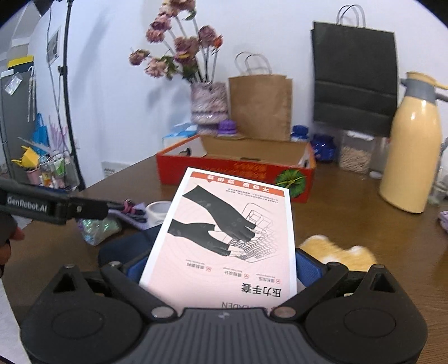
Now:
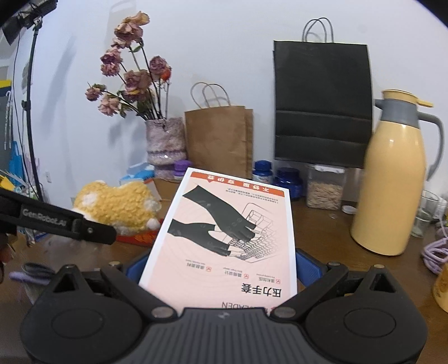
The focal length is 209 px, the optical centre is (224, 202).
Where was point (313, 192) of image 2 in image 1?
[345, 156]
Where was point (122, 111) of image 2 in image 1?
[168, 74]
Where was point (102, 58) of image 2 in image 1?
[152, 24]
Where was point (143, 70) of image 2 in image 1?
[193, 38]
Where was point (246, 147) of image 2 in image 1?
[286, 112]
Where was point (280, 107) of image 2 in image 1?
[318, 78]
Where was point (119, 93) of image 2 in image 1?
[164, 58]
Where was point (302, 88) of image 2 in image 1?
[338, 64]
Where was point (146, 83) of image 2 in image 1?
[195, 49]
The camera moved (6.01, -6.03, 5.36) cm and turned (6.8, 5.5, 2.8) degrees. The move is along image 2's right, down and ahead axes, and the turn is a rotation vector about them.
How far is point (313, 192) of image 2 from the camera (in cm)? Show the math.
Same point in image 1: (345, 156)
Lens distortion: too large to triangulate
Depth ≈ 51.2 cm
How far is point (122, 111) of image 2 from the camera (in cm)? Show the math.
Same point in image 1: (168, 74)
Lens distortion: too large to triangulate
Depth ≈ 55.9 cm
